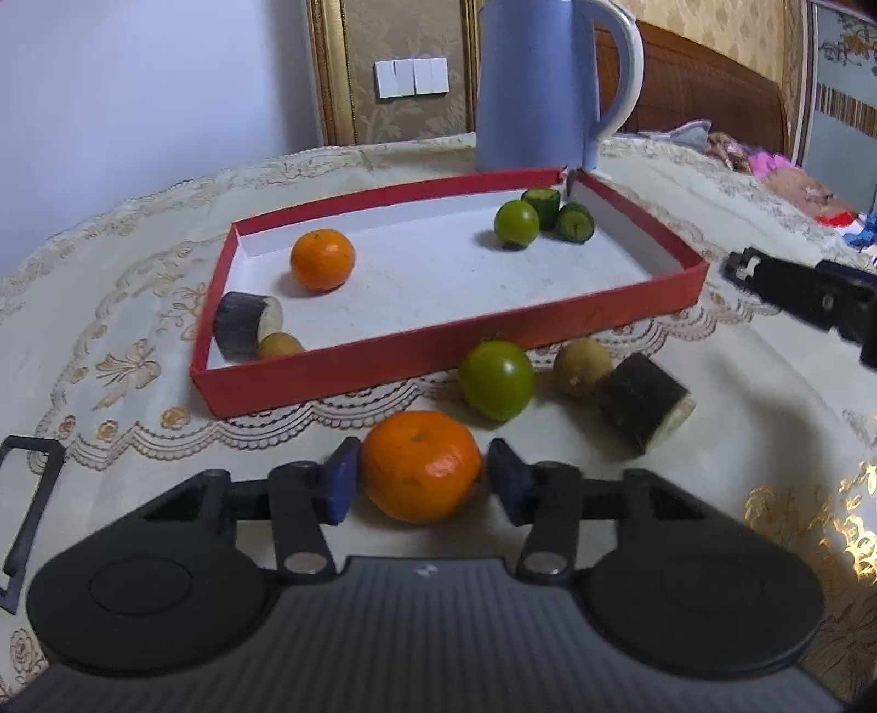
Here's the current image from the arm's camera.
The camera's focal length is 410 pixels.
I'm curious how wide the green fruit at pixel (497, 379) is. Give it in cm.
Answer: About 3.4 centimetres
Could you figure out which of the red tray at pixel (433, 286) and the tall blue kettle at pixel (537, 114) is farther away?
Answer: The tall blue kettle
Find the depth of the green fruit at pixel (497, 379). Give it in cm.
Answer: About 17.1 centimetres
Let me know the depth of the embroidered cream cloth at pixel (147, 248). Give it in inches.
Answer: About 14.8 inches
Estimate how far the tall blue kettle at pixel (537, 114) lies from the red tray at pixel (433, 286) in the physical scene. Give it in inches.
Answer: About 10.0 inches
